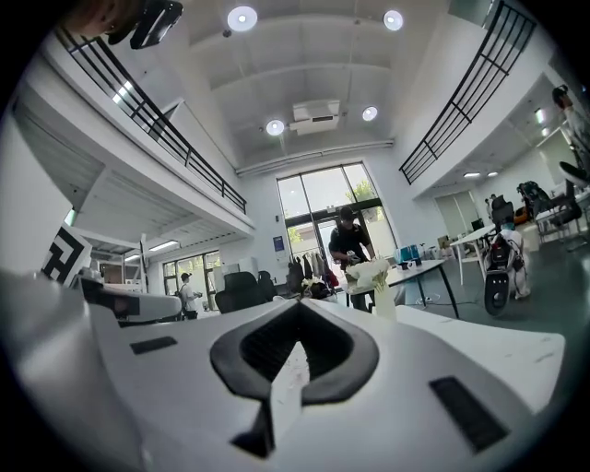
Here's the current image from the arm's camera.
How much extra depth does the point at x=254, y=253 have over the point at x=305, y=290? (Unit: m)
0.56 metres
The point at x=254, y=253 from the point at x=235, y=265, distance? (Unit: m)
0.70 metres
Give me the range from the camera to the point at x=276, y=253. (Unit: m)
4.11 metres
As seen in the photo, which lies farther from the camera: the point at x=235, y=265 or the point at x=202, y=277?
the point at x=202, y=277
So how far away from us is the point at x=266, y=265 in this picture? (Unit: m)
4.05 metres
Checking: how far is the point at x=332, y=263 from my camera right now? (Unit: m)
4.12 metres
